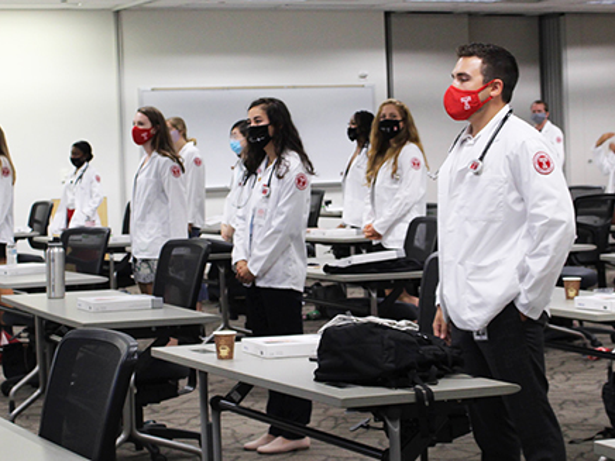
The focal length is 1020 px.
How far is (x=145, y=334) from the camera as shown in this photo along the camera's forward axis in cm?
405

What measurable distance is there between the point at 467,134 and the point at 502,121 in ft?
0.46

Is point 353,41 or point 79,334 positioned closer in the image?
point 79,334

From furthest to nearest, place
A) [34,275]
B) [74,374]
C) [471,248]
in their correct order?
[34,275] → [471,248] → [74,374]

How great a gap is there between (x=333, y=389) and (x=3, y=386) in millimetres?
4037

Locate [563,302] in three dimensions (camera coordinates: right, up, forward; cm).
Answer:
(106, -30, 422)

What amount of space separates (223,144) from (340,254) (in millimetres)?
4638

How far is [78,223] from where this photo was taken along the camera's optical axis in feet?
30.8

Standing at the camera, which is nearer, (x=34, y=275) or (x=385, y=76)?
(x=34, y=275)

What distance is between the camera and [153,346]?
4181mm

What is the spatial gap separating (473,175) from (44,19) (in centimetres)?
948

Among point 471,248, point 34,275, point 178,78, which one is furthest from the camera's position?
point 178,78

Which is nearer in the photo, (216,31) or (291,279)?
(291,279)

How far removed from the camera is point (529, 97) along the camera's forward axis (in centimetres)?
1429

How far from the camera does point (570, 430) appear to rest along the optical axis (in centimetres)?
483

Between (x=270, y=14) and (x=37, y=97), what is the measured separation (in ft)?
9.75

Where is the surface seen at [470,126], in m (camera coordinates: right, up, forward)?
(0.51, 0.32, 3.18)

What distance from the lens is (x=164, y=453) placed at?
4654mm

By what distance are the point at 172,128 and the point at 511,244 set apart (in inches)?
225

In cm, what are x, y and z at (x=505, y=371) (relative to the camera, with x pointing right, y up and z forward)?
(57, -41, 297)

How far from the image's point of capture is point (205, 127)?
12214 mm

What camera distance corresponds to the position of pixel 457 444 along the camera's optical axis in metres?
4.65

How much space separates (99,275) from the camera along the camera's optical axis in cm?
598
